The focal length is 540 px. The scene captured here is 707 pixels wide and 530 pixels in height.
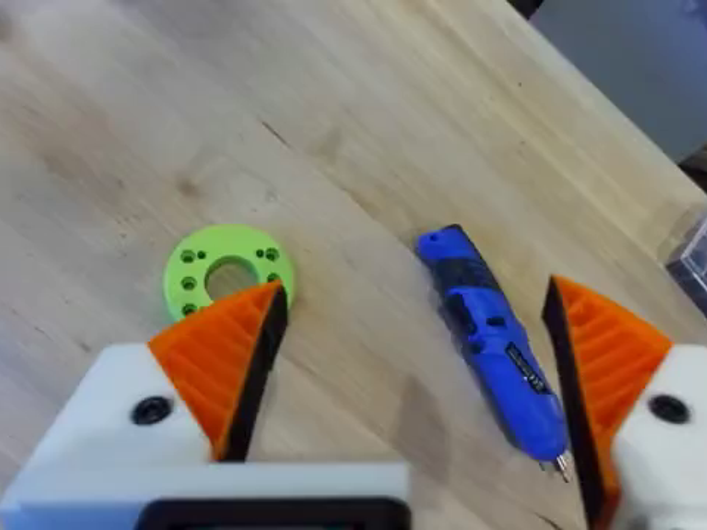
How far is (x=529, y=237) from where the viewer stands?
50.1 centimetres

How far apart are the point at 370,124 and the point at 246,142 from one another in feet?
0.367

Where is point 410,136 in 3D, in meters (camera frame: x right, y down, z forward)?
(0.053, -0.119, 0.493)

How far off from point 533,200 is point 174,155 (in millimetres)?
326

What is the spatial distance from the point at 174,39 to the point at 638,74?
1344 millimetres

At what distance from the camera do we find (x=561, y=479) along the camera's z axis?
444 mm

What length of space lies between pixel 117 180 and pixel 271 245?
0.394ft

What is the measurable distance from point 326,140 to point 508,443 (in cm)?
29.9

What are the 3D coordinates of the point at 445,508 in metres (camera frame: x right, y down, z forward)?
(0.071, 0.187, 0.411)

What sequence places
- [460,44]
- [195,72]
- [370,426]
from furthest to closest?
[460,44], [195,72], [370,426]

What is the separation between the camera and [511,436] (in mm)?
441

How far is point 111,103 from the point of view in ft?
1.386

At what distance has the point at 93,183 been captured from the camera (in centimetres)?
40.3

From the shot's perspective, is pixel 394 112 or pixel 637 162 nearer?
pixel 394 112

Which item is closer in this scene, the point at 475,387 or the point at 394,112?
the point at 475,387

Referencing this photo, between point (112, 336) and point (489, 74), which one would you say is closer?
point (112, 336)

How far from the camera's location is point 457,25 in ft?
1.795

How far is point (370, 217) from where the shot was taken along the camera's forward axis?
1.505 ft

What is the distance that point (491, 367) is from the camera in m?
0.416

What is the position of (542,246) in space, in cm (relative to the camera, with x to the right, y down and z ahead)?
(18.2, -1.8, 50.3)

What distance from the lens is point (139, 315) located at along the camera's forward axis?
1.271 ft

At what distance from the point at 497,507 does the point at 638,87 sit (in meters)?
1.368

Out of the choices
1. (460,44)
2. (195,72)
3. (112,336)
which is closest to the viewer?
(112,336)
